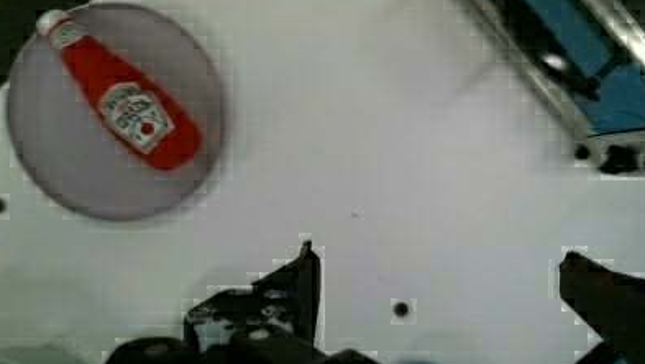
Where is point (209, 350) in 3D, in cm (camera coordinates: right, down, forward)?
(-2.3, 3.5, 10.6)

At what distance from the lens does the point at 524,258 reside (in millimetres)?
497

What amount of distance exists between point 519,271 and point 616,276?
380mm

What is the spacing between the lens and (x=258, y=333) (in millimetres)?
102

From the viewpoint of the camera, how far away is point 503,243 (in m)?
0.498

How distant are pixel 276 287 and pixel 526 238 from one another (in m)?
0.430

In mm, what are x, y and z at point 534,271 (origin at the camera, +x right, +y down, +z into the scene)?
(209, 89, 497)

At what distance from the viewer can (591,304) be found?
0.145 metres

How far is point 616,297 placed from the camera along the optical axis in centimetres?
13.5

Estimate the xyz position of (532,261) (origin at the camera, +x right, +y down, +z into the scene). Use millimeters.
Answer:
(208, 79, 497)

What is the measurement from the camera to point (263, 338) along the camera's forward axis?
0.100 metres

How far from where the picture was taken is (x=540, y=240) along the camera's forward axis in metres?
0.498

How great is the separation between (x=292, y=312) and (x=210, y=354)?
0.020 m

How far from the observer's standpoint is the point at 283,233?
49.9cm

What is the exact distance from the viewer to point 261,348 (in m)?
0.097
